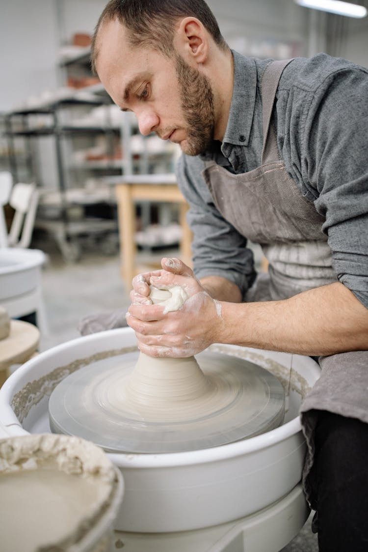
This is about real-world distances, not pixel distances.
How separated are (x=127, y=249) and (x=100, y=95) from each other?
231 cm

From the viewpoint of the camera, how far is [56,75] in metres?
6.35

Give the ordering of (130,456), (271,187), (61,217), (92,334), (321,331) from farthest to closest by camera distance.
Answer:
(61,217), (92,334), (271,187), (321,331), (130,456)

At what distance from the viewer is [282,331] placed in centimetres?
88

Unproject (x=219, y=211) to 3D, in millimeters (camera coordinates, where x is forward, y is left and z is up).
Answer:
(1283, -104, 189)

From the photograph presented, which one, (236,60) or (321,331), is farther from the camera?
(236,60)

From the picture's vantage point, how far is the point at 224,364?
1.12 metres

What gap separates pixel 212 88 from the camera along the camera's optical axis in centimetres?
102

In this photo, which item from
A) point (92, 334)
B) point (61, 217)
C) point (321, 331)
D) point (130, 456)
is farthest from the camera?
point (61, 217)

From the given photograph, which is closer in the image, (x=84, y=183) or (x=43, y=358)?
(x=43, y=358)

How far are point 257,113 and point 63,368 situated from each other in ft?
2.57

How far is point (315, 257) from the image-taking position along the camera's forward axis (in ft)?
3.51

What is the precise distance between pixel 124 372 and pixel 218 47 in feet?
2.62

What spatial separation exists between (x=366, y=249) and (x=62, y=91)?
483 cm

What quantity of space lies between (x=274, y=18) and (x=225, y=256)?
827cm

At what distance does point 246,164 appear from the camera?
1.06 m

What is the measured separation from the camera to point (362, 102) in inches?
32.4

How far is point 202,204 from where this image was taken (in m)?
1.35

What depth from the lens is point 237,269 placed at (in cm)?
135

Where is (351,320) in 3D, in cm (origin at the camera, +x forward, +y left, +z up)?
(82, -31, -8)

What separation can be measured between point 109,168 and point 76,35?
2059mm

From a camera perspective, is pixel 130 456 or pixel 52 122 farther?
pixel 52 122

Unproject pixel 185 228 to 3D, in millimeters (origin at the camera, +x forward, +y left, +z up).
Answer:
(3107, -9, 332)
